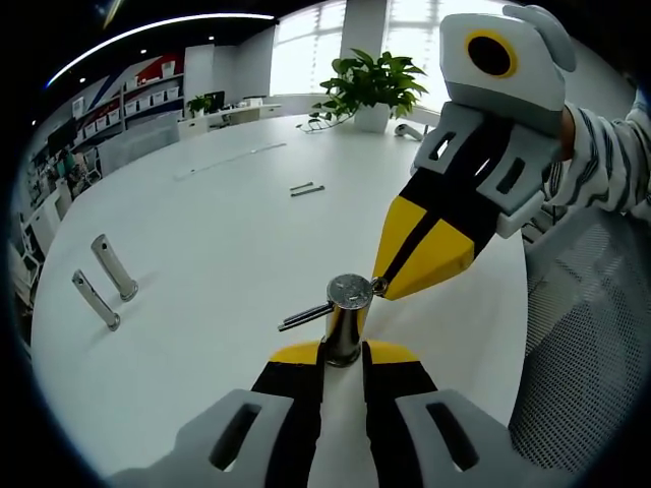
(1) How long would a straight line from the spot at (x=498, y=302) to the upright metal pin at (x=346, y=318) be, in centimeters? Use a full sentence.
Solution: The estimated distance from the upright metal pin at (x=346, y=318) to the spot at (x=498, y=302) is 17.6 cm.
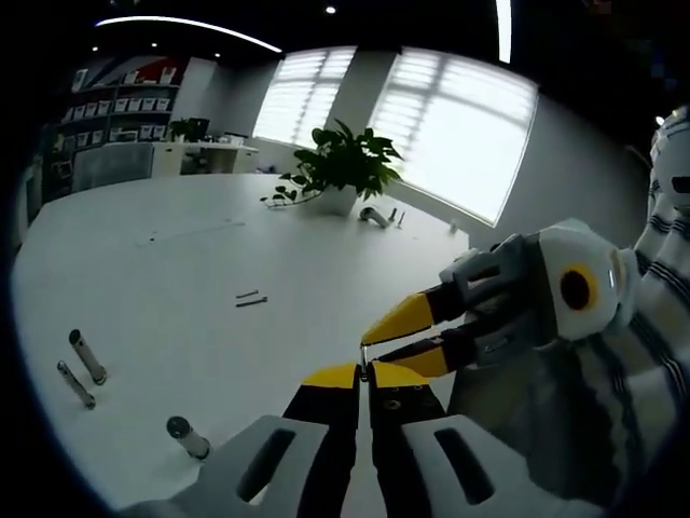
(2) How long would a straight line from the potted plant at (x=339, y=162) to the spot at (x=461, y=282) be, in centimeters? Use a full sentence.
Solution: The estimated distance from the spot at (x=461, y=282) to the potted plant at (x=339, y=162) is 74.0 cm.
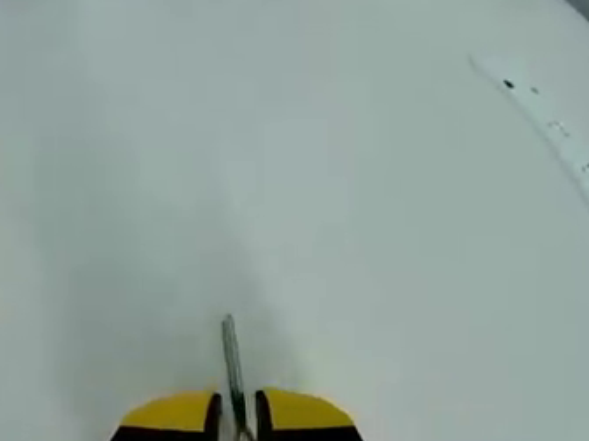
(3) How long would a straight line from the spot at (x=104, y=56) to the loose cotter pin at (x=232, y=373) be, in centimeters? Use a full sentence.
Solution: The estimated distance from the loose cotter pin at (x=232, y=373) to the spot at (x=104, y=56) is 20.4 cm.
